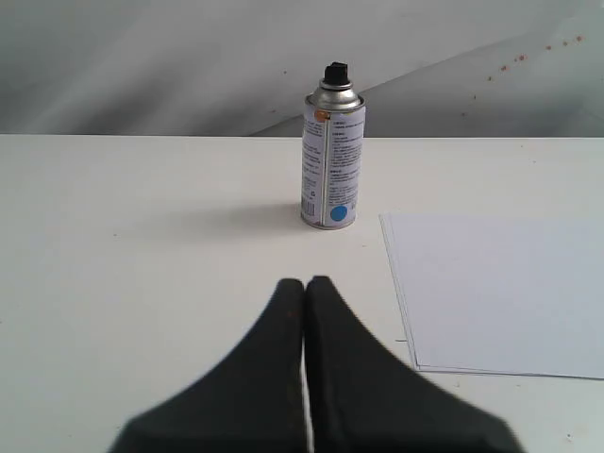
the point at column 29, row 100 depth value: 0.75 m
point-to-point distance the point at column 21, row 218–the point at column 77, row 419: 0.28 m
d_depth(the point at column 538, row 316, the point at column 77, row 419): 0.08 m
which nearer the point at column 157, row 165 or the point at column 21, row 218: The point at column 21, row 218
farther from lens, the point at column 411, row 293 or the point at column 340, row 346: The point at column 411, row 293
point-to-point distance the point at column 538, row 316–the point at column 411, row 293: 0.10 m
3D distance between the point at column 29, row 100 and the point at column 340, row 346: 0.82 m
